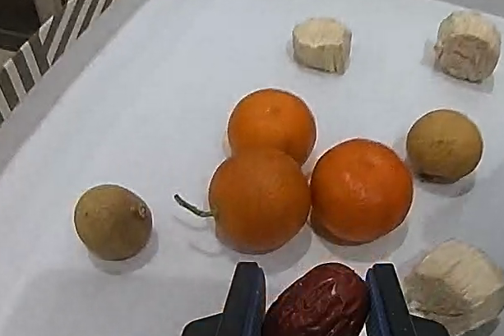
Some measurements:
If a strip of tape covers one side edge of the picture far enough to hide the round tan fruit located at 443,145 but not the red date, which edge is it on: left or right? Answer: Right.
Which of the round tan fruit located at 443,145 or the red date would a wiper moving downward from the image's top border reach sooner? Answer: The round tan fruit.
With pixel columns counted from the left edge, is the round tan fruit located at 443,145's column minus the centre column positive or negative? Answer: Positive.
